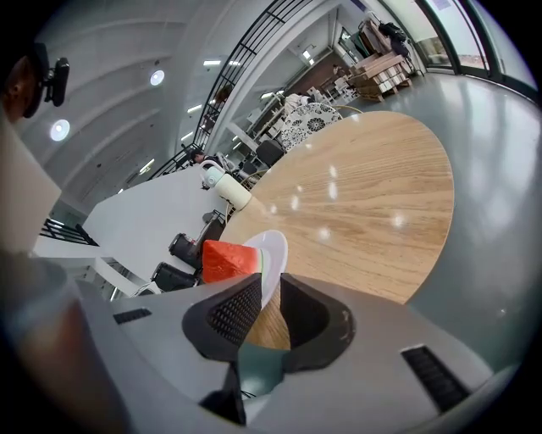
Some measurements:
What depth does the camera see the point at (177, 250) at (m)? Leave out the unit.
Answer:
2.37
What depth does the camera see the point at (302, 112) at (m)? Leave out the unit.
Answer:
0.62
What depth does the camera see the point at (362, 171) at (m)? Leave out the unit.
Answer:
0.14
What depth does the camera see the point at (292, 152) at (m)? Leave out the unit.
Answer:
0.45
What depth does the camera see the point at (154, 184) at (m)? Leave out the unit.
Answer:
2.80
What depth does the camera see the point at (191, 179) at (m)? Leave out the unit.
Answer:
3.58
